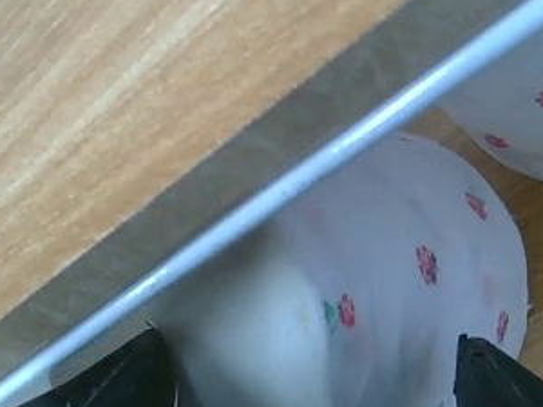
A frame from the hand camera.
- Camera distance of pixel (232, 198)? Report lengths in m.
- 0.084 metres
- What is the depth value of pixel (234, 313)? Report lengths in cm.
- 12.4 centimetres
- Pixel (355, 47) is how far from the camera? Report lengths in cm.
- 7.0 centimetres
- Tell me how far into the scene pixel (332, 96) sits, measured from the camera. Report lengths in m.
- 0.075 metres
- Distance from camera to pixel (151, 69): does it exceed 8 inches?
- no
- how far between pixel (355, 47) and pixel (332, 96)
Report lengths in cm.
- 0.6 centimetres
